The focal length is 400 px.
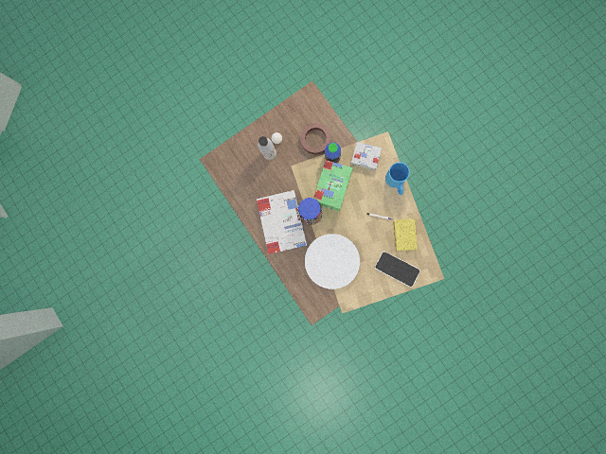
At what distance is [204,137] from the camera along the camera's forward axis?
217.9cm

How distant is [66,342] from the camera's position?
2119 millimetres

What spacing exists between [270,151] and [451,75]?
4.161ft

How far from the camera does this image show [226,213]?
2128 millimetres

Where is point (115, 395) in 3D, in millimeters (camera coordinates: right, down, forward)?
(-967, 869, 2073)

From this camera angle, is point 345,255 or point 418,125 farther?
point 418,125

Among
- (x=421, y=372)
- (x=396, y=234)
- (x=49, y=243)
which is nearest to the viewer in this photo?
(x=396, y=234)

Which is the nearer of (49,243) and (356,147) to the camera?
(356,147)

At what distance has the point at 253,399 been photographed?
6.634 ft

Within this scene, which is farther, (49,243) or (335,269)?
(49,243)

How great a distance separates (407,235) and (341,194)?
27.0 cm

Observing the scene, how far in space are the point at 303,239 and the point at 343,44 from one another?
129.5cm

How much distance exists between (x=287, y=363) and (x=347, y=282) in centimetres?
83.1

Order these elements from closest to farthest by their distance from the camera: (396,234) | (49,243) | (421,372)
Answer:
(396,234), (421,372), (49,243)

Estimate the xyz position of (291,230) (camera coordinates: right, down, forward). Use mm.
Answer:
(-42, 12, 1426)

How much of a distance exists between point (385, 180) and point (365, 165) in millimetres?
92

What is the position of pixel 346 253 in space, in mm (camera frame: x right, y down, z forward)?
(152, 92, 1421)

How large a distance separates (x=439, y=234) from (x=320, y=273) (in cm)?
89.3

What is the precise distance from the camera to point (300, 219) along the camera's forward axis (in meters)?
1.428

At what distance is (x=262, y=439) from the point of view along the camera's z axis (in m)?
1.999

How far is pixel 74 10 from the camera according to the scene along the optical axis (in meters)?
2.311

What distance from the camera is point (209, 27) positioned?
7.351 ft

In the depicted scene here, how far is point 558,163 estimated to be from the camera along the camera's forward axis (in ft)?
6.667
